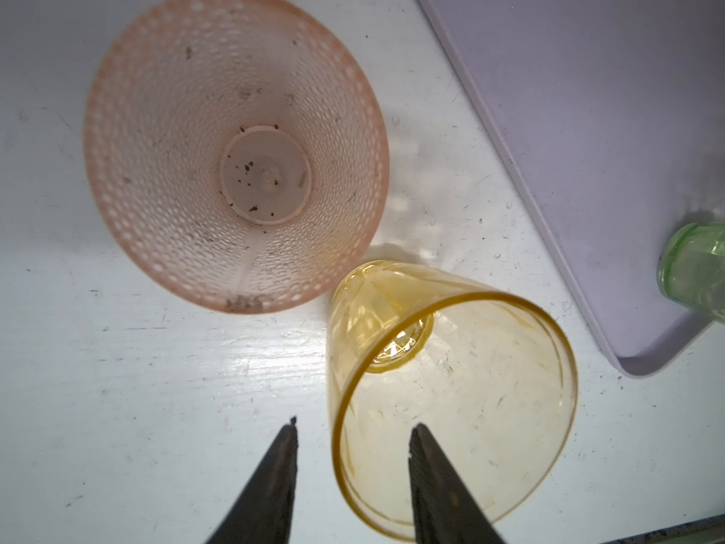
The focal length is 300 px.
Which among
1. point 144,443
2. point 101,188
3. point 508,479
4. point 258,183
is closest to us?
point 101,188

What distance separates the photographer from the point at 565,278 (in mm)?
204

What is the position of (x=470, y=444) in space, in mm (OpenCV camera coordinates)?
(46, 69, 134)

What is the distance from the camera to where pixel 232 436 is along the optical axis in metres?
0.179

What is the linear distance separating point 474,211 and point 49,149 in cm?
20.8

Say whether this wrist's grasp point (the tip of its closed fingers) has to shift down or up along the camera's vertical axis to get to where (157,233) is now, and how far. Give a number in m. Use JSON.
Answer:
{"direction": "up", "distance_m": 0.059}

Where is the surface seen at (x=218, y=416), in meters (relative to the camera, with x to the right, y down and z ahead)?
(-0.083, 0.077, 0.174)

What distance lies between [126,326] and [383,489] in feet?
0.459

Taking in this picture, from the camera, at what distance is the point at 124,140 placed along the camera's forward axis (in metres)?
0.077

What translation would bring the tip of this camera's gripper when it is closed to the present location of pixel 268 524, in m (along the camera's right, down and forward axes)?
(-0.015, 0.000, -0.031)

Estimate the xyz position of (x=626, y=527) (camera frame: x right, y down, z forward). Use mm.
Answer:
(245, 222, 298)

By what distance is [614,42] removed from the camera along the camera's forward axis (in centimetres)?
17.2

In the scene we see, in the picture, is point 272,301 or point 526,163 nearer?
point 272,301

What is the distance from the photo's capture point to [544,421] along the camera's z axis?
0.115 meters

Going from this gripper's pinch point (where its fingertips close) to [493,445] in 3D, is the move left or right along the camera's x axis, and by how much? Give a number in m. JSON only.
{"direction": "right", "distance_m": 0.057}

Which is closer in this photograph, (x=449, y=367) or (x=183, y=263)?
(x=183, y=263)

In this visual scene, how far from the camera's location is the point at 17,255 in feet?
0.432

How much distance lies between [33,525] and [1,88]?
0.676ft

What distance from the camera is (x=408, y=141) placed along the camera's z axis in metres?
0.161

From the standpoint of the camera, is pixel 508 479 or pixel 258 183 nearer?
pixel 508 479

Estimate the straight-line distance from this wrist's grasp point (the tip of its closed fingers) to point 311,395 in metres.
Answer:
0.096

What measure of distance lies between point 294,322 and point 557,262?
0.551ft

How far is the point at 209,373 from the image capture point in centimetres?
16.6

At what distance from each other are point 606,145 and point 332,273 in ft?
0.642

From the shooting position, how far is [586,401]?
24.3 centimetres

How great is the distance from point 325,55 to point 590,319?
22.8 centimetres

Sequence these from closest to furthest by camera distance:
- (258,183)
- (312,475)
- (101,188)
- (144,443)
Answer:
(101,188) → (258,183) → (144,443) → (312,475)
